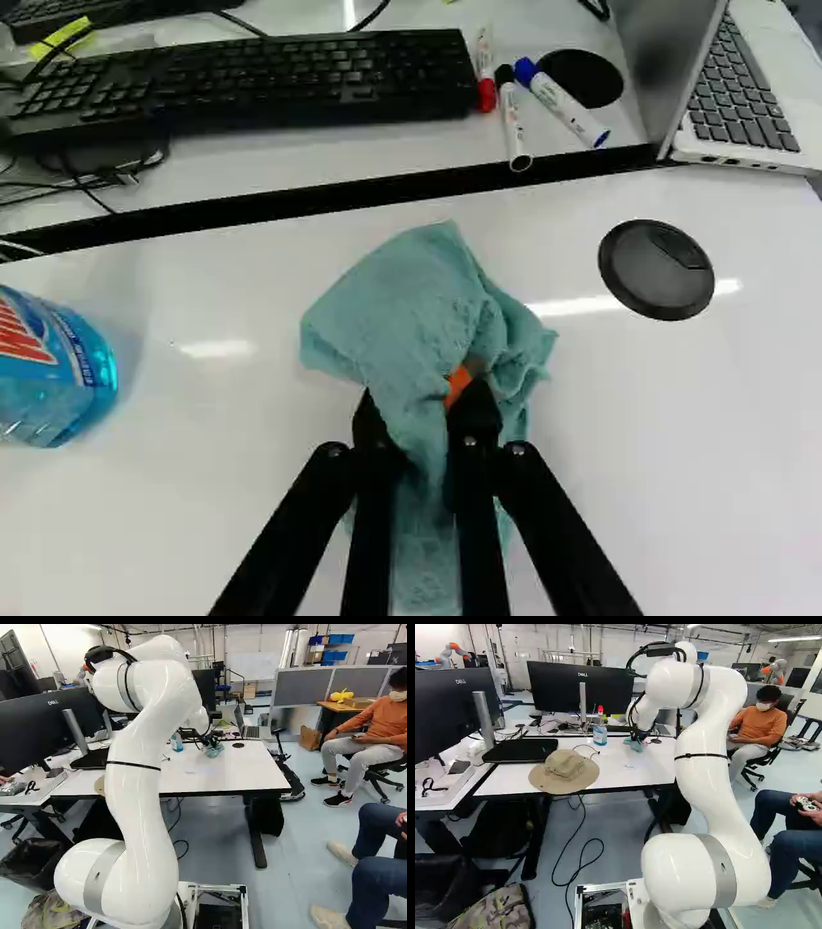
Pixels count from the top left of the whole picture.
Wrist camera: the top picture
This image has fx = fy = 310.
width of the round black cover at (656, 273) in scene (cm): 9.1
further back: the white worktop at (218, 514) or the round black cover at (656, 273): round black cover
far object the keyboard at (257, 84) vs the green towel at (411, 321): keyboard
